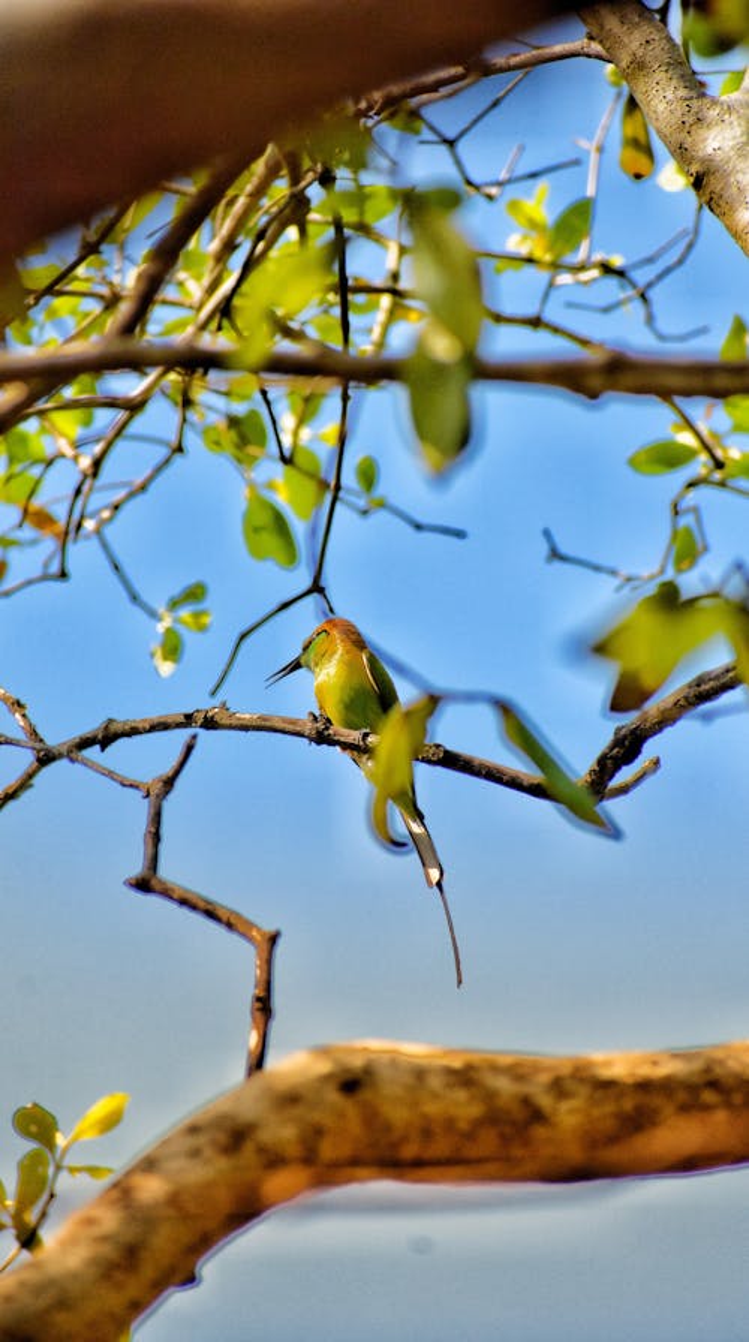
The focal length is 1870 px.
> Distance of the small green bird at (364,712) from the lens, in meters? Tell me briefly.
The small green bird at (364,712) lies at roughly 0.99 m from the camera.
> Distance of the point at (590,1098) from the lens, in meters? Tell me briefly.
The point at (590,1098) lies at roughly 0.49 m from the camera.
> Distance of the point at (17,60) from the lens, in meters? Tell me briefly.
The point at (17,60) lies at roughly 0.43 m from the camera.
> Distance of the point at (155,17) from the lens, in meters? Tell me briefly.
The point at (155,17) lies at roughly 0.43 m from the camera.
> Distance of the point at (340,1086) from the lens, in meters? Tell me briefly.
The point at (340,1086) lies at roughly 0.48 m from the camera.
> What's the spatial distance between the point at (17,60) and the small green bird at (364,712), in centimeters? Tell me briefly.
From the point at (17,60) to the small green bird at (364,712) it is 59 cm.
